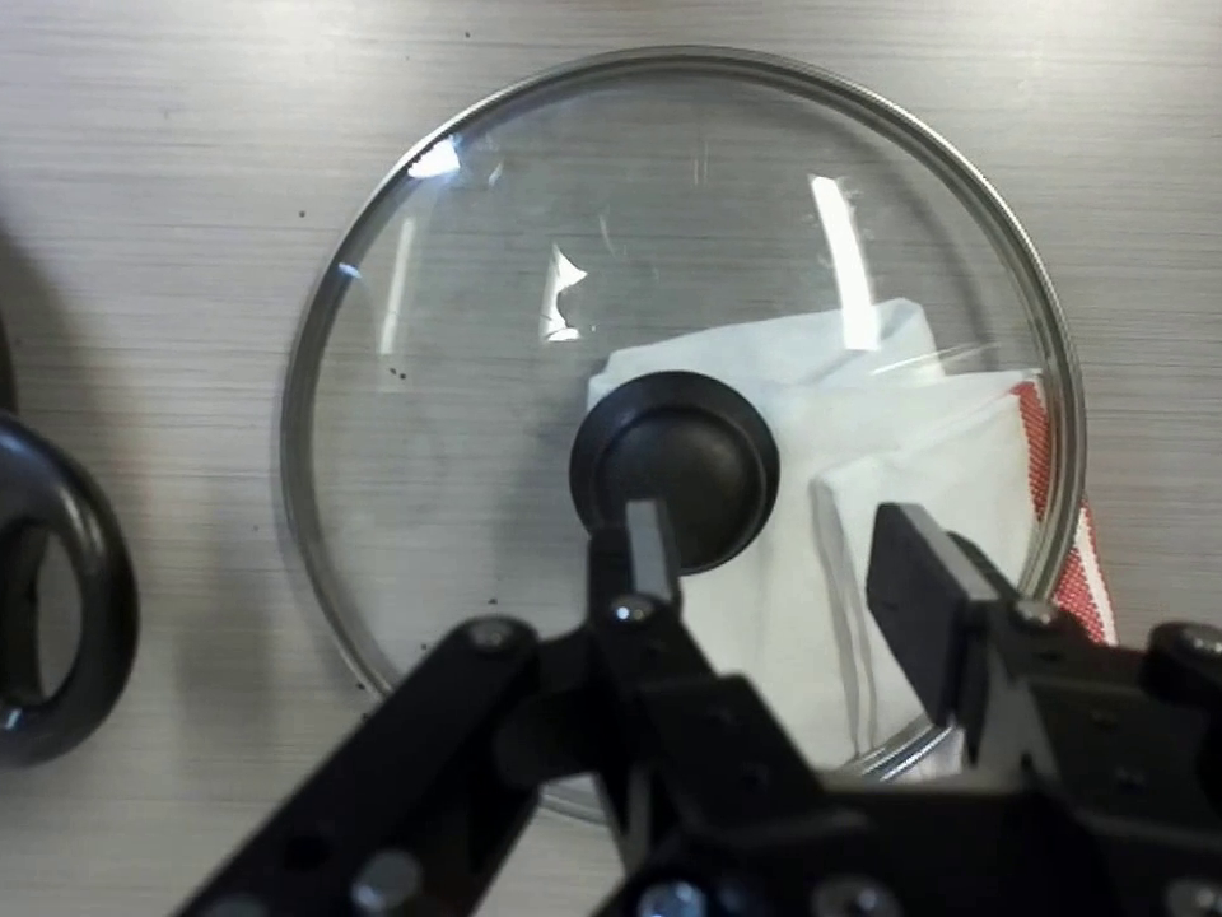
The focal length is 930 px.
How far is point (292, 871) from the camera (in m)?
0.084
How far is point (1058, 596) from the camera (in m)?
0.301
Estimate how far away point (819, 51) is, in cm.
29.2
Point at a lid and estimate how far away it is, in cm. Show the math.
Pixel: (686, 214)
Endpoints: (302, 329), (1082, 457)
Span in the image = √((1082 − 302)² + (457 − 329)²) = 790 px
True span ≈ 25.1 cm
Distance = focal length × true span ÷ span in the image = 930 × 25.1 ÷ 790 = 29.5 cm
